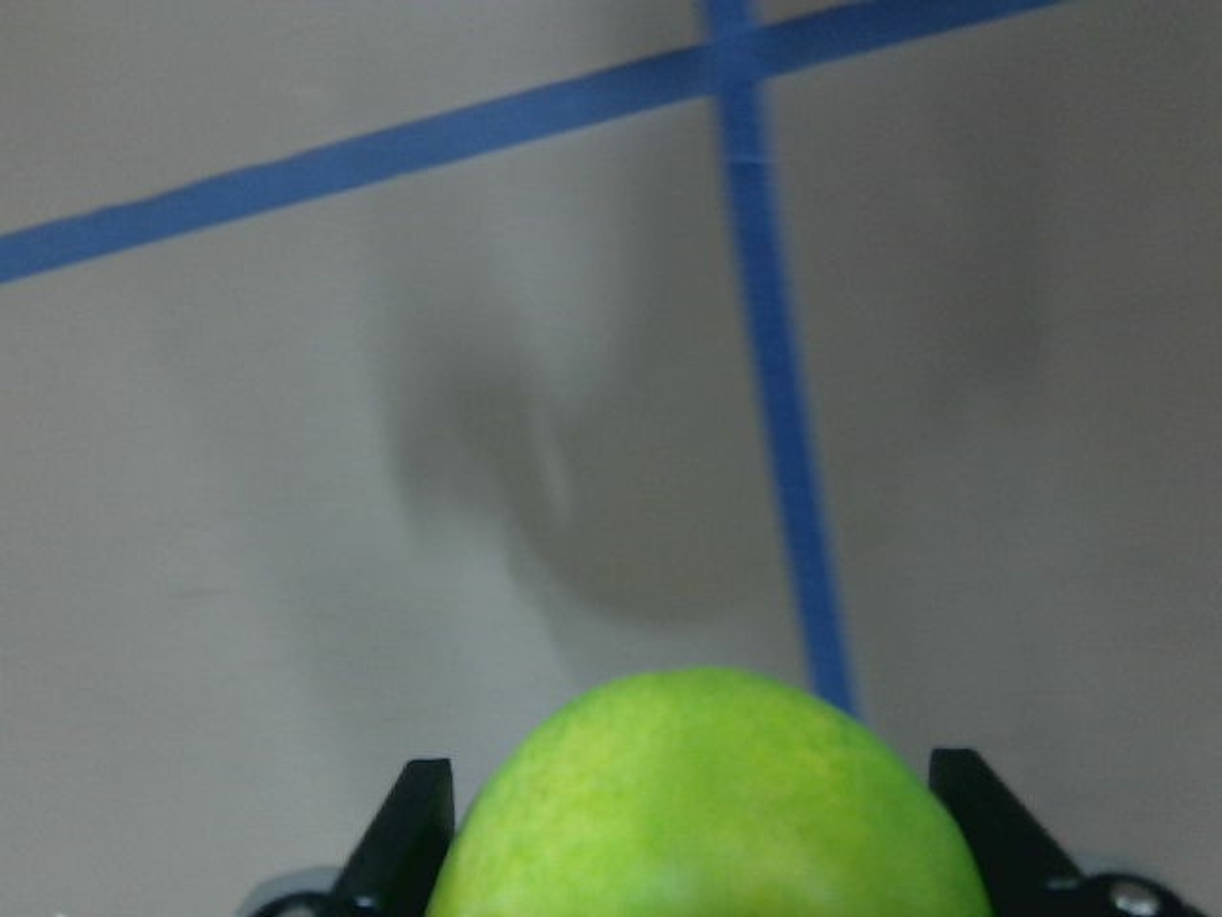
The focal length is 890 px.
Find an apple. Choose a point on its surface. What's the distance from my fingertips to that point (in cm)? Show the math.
Where the fingertips would meet: at (684, 779), depth ≈ 16.0 cm
Apple: at (690, 791), depth ≈ 12.0 cm
Ahead = object depth − fingertip depth = 12.0 − 16.0 = -4.0 cm
Right of the fingertips ≈ -0.2 cm
Down from the fingertips ≈ -1.3 cm
Straight-line distance = √(ahead² + right² + down²) = √((-4.0)² + (-0.2)² + (-1.3)²) = 4.2 cm
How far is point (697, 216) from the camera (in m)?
0.193
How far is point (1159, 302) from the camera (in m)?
0.196
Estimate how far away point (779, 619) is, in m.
0.216
